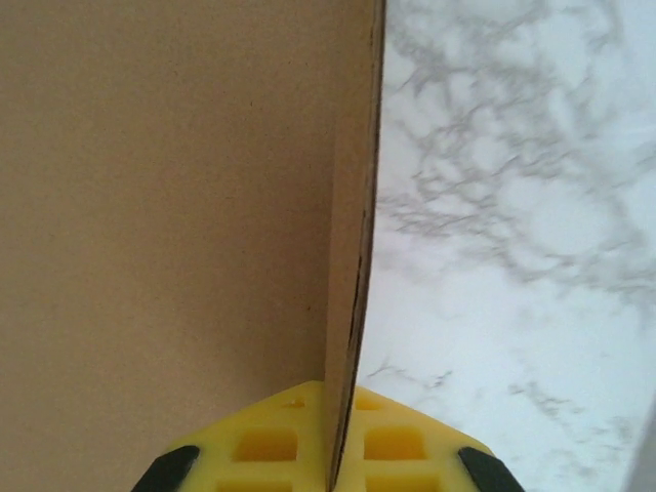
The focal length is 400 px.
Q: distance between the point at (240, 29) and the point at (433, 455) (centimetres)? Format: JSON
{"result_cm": 18.9}
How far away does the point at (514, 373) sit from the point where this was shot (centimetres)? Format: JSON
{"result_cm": 30.2}
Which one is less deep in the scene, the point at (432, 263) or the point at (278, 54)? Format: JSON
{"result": "point at (278, 54)"}
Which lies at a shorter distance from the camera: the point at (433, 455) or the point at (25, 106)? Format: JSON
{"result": "point at (433, 455)"}
